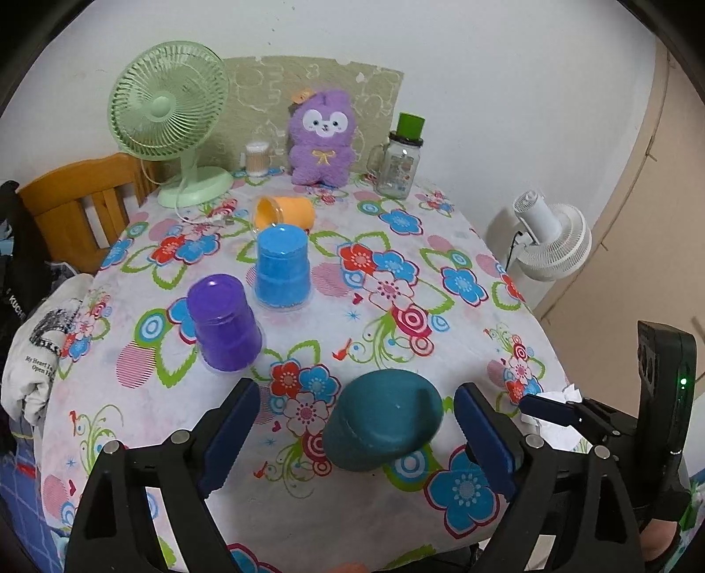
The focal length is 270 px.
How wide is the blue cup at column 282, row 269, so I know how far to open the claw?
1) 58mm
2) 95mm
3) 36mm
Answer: 1
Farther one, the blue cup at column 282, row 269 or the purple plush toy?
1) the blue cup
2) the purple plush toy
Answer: 2
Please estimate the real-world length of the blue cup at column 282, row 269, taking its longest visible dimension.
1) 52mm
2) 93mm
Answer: 2
